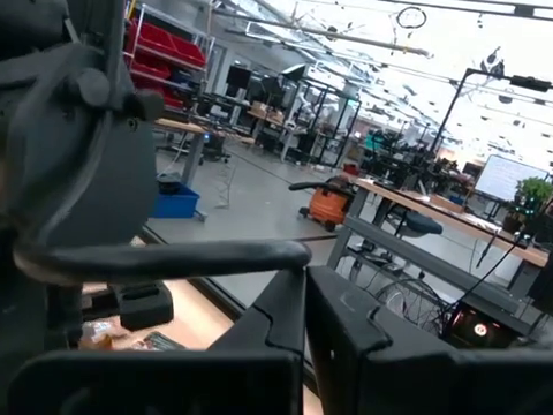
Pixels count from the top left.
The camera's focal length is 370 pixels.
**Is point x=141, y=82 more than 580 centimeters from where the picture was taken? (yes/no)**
no

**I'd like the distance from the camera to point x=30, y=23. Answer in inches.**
6.8

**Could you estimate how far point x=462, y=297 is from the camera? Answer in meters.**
2.101

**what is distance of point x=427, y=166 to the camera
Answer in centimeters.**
278.1

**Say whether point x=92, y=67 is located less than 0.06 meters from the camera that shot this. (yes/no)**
no

